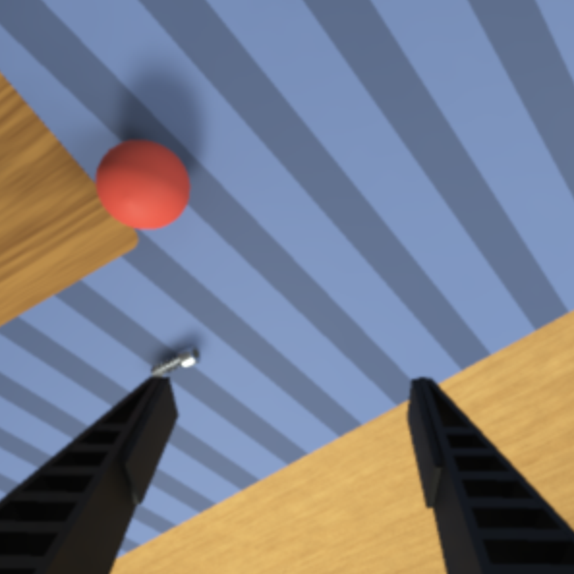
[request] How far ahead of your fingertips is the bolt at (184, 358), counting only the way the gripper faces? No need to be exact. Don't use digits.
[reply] one hundred fifteen millimetres
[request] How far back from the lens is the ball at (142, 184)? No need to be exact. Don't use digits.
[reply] one hundred seventy-one millimetres
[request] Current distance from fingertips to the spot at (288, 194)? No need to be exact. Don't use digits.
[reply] one hundred twenty-six millimetres
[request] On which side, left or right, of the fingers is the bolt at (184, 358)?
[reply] left
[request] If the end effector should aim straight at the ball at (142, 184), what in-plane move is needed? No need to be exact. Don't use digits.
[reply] sixty-seven millimetres left, thirty-five millimetres up
